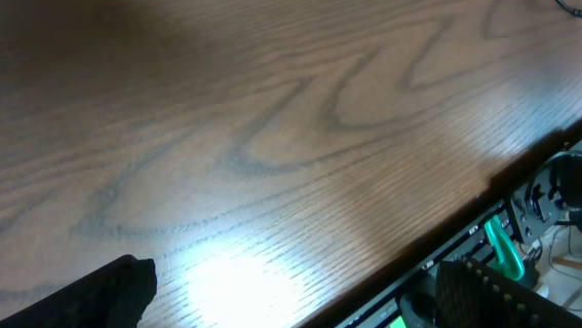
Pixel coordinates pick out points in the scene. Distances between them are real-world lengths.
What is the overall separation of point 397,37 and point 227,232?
254mm

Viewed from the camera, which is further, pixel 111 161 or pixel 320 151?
pixel 320 151

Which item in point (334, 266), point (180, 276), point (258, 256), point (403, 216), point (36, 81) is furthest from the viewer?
point (403, 216)

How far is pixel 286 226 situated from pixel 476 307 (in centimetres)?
21.9

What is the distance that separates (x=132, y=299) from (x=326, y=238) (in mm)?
232

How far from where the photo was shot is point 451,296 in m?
0.101

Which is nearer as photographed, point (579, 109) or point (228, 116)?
point (228, 116)

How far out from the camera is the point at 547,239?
1759mm

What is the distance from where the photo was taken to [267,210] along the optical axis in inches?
11.42

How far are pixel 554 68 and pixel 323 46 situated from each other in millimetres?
350

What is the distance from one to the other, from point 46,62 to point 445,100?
0.365m

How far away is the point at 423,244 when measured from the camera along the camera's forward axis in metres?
0.355

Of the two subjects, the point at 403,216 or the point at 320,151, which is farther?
the point at 403,216

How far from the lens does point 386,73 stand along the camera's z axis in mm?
333

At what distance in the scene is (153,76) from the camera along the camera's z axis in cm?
25.4

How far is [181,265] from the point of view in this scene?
265 mm

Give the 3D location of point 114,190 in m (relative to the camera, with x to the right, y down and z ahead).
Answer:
(-0.129, 0.019, 0.246)

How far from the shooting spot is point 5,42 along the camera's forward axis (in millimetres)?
221

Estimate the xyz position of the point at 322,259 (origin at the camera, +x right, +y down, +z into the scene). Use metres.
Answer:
(0.030, 0.089, 0.311)

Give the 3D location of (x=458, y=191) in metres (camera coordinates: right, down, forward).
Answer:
(0.190, 0.031, 0.373)

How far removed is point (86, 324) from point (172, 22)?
23.8cm

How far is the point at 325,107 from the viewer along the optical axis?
0.309 m

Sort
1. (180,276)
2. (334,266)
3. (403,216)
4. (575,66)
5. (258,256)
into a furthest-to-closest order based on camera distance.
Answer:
1. (575,66)
2. (403,216)
3. (334,266)
4. (258,256)
5. (180,276)
